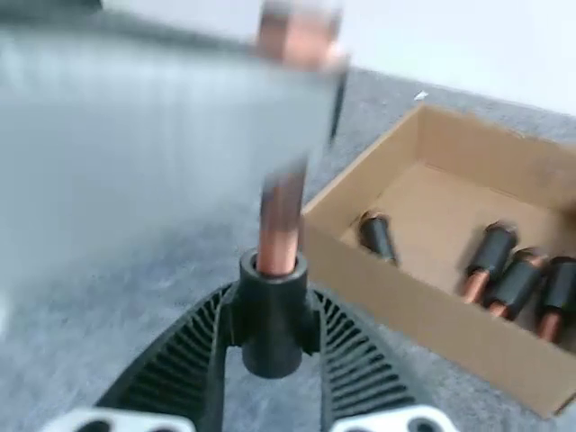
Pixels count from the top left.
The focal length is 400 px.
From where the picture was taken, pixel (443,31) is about 41 centimetres away.
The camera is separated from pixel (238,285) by 12 centimetres.
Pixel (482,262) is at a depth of 24 centimetres.
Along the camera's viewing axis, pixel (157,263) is 26 centimetres out.
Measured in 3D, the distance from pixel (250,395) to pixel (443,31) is 38 centimetres.
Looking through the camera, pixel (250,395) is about 20 centimetres away.
